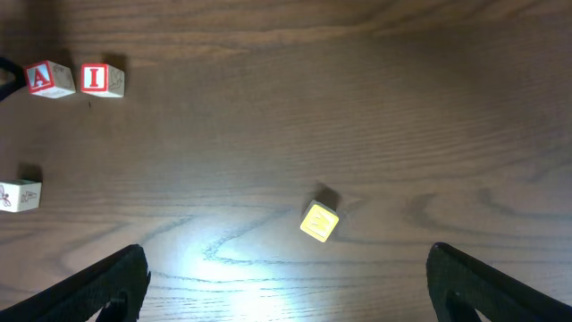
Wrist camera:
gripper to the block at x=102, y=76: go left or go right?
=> left
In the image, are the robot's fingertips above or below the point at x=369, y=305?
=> above
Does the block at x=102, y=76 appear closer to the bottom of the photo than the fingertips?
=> no
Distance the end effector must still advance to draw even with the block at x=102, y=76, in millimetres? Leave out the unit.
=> 241
